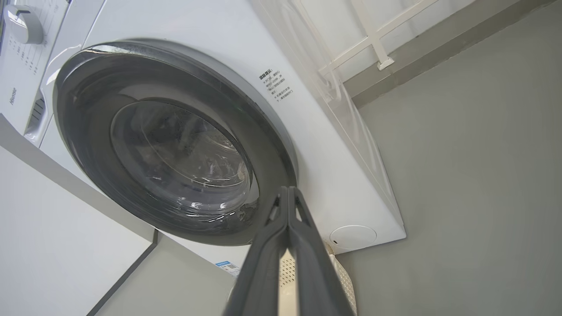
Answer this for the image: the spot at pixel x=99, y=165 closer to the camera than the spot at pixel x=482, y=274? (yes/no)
No
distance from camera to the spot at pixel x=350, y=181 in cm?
39.4 centimeters
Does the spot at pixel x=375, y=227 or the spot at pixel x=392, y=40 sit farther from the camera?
The spot at pixel x=392, y=40
